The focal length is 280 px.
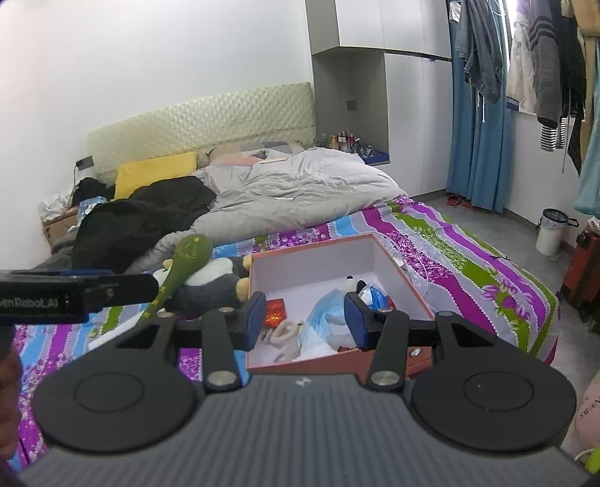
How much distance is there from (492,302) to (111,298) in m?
0.707

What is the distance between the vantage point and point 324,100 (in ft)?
6.916

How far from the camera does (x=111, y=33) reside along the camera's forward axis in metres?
1.354

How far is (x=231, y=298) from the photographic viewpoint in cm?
59.0

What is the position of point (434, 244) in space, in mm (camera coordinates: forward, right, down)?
(795, 398, 38)

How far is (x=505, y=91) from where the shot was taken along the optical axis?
1.124 meters

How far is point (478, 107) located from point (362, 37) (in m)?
1.100

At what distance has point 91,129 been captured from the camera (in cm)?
161.8

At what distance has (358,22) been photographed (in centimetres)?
146.7

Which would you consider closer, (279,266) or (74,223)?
(279,266)

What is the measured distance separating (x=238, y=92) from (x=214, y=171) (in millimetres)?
963

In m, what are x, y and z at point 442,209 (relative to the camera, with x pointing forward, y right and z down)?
(2.216, 1.194, -0.193)

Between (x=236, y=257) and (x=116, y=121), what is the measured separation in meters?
1.864

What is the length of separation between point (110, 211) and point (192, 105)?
52.39 inches

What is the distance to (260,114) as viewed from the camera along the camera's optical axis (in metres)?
1.983

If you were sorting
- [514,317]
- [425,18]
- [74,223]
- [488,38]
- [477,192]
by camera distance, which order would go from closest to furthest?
[514,317] → [488,38] → [74,223] → [425,18] → [477,192]

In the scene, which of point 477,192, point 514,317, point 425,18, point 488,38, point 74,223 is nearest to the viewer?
point 514,317

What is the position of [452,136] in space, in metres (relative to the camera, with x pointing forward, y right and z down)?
(2.163, 1.331, -0.861)

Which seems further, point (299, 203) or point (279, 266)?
point (299, 203)

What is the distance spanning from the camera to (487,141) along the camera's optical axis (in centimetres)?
180.9

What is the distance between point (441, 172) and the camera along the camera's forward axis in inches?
90.84

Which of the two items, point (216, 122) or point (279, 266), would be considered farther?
point (216, 122)

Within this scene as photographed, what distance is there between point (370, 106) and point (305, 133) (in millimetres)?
580
